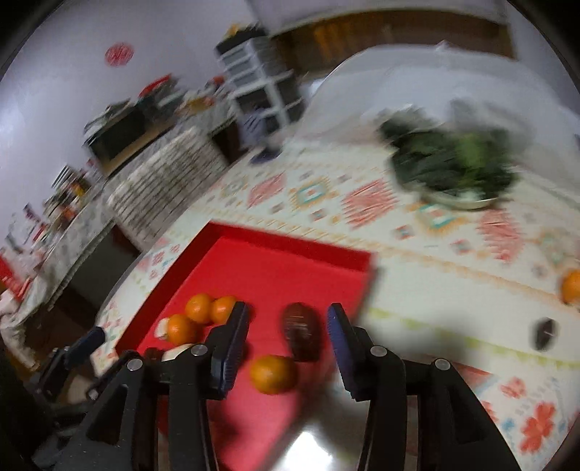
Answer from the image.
Question: Depth reading at the mandarin @ 273,374? I need it in m.
Answer: 0.143 m

Question: Please check if the date @ 302,332's width goes beyond 0.045 m.
Answer: nope

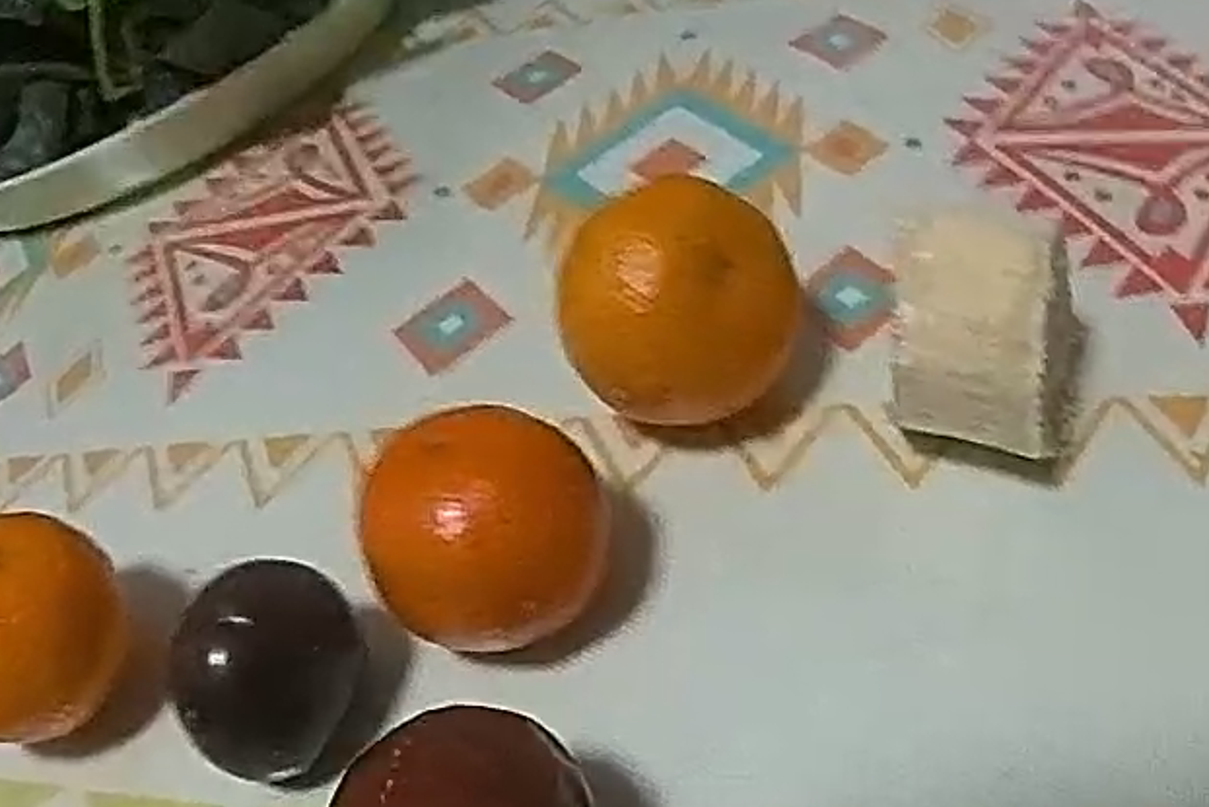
Question: Depth reading at the dark fruit @ 263,666? I need it in m.
Answer: 0.148 m

